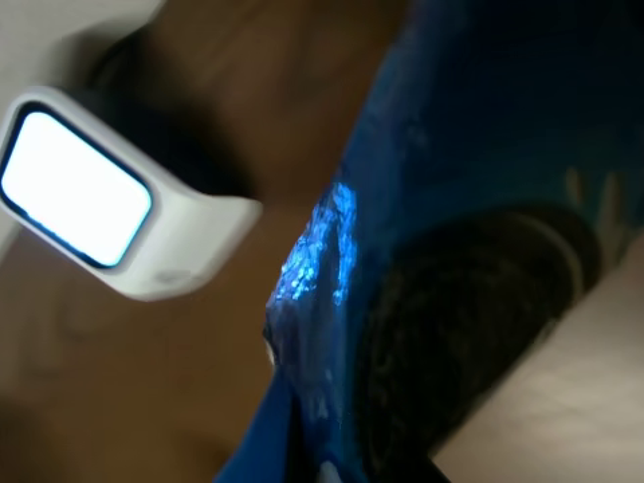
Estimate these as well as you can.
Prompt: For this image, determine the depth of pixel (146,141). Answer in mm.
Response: 241 mm.

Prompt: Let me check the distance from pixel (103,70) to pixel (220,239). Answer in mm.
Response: 149 mm.

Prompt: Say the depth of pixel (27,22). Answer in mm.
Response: 229 mm.

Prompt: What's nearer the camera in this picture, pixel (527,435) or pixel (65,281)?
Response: Pixel (527,435).

